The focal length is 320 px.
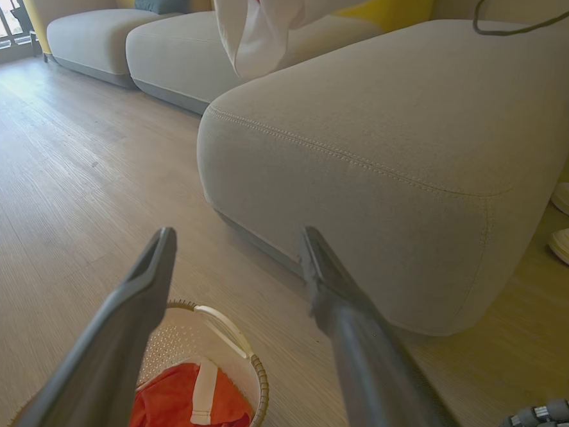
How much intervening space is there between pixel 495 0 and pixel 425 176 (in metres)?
1.511

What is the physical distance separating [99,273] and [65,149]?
0.756m

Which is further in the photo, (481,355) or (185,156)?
(185,156)

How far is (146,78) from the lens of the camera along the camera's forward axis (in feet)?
4.642

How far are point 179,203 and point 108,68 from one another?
3.903ft

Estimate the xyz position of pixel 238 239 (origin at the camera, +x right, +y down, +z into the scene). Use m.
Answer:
(-0.119, 0.067, 0.810)

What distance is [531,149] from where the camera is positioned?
44.0 centimetres

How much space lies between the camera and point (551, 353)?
607 mm

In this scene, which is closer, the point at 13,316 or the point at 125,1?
the point at 13,316

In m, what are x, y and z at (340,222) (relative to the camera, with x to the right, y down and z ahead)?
(0.080, 0.013, 0.471)

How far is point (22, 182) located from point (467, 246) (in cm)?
129.6

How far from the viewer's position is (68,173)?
3.427ft

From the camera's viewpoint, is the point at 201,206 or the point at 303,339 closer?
the point at 303,339

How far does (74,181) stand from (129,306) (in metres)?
1.161

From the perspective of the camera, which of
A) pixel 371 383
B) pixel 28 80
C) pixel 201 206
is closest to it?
pixel 371 383

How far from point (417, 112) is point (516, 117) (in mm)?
138

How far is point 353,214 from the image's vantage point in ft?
1.476

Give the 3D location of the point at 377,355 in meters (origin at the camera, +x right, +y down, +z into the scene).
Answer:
(0.019, 0.029, 0.068)

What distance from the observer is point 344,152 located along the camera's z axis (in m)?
0.446

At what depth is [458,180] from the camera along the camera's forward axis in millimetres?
389

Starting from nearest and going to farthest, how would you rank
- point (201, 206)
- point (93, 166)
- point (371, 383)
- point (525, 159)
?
1. point (371, 383)
2. point (525, 159)
3. point (201, 206)
4. point (93, 166)

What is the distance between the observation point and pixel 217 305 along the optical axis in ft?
2.153

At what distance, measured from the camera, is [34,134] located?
4.213ft
